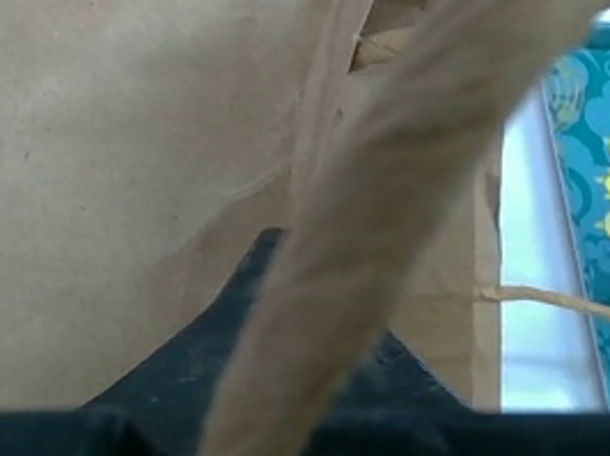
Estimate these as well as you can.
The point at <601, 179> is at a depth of 40.4 cm.
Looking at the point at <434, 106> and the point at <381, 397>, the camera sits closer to the point at <434, 106>.
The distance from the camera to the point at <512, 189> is 39.5 cm.
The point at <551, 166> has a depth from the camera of 40.3 cm.
